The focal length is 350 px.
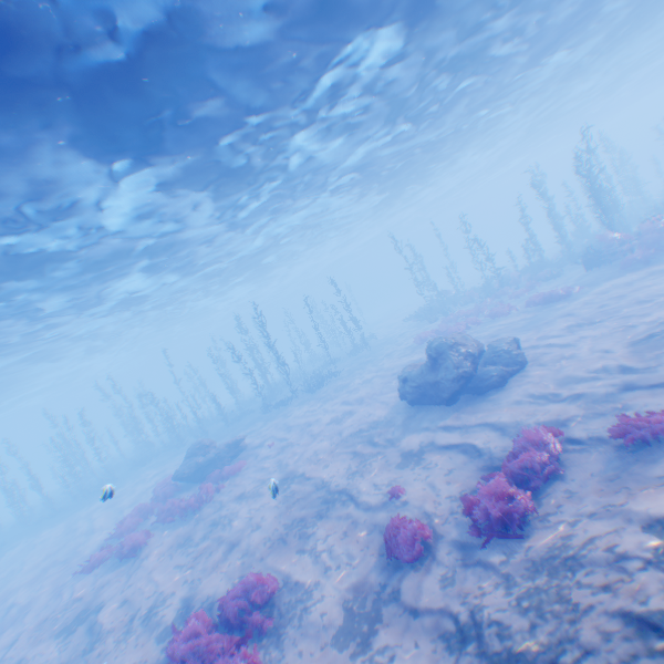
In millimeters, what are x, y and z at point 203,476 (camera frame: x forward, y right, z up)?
(19162, -6927, -7768)

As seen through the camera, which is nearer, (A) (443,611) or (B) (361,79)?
(A) (443,611)

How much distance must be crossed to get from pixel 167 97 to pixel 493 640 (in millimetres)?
13646

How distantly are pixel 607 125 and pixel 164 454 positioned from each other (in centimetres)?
9585

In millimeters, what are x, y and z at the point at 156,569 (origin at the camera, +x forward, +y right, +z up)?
(12212, -5993, -8118)

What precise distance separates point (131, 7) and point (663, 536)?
495 inches

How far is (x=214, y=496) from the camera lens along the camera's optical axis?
16165 millimetres

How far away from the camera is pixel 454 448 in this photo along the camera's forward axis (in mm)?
10529

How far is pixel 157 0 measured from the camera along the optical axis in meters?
7.34

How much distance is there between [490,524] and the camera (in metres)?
6.86

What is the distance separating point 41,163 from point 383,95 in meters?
13.3

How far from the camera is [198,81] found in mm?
9933

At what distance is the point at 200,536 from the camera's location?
1300 centimetres

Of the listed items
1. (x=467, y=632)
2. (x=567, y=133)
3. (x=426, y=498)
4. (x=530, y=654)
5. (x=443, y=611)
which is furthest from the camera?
(x=567, y=133)

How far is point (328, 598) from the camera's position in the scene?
7.46 meters

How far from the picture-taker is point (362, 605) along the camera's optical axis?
686cm

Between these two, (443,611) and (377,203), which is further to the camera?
(377,203)

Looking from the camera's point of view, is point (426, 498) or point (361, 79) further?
point (361, 79)

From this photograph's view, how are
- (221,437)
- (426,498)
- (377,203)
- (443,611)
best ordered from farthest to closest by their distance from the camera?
1. (377,203)
2. (221,437)
3. (426,498)
4. (443,611)

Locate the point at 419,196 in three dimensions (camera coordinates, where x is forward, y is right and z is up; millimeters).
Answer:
(45838, 11466, 17635)

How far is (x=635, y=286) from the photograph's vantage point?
15.4 m

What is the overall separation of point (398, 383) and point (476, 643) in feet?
36.9

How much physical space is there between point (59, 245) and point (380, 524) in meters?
16.4
